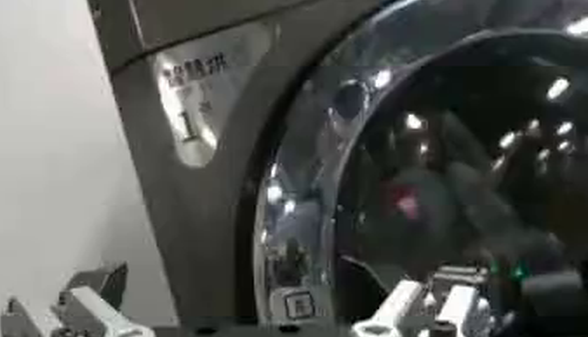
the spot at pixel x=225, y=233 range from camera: 0.57 m.
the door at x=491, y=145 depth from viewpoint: 0.66 m.
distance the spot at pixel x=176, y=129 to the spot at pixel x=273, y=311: 0.20 m.
